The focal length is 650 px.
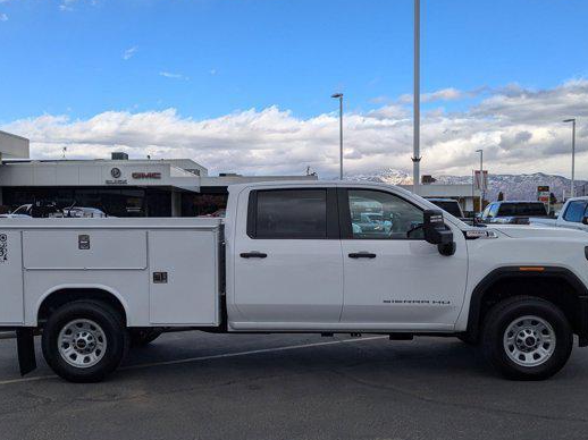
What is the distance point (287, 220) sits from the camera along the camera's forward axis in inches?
262

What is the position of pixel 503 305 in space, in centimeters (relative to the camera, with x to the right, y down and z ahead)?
(209, 86, 655)

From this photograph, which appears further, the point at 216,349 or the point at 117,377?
the point at 216,349

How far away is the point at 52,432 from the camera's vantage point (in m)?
5.18

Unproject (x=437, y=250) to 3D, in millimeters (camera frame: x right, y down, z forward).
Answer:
(1409, 296, 6439)

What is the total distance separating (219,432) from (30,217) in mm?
3351

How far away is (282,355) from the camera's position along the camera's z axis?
7.86 m

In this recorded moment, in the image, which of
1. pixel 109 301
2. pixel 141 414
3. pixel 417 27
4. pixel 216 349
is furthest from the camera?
pixel 417 27

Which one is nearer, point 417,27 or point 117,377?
point 117,377

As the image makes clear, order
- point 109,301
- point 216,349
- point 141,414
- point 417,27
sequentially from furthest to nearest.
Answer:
point 417,27 → point 216,349 → point 109,301 → point 141,414

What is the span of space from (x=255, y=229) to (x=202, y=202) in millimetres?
56019

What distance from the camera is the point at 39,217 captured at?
7.53 metres

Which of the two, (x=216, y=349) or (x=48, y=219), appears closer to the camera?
(x=48, y=219)

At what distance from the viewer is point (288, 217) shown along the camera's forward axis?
21.9 ft

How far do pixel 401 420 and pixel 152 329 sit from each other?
2.88m

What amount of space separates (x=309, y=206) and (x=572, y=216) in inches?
419

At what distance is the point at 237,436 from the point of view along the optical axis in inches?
199

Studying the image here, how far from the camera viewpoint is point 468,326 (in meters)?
6.52

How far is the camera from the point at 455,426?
17.1 feet

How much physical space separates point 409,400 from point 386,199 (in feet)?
6.57

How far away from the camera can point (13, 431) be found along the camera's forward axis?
5.21 m

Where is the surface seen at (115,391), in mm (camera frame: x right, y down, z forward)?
(-1751, 1684, 6336)

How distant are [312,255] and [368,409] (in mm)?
1595
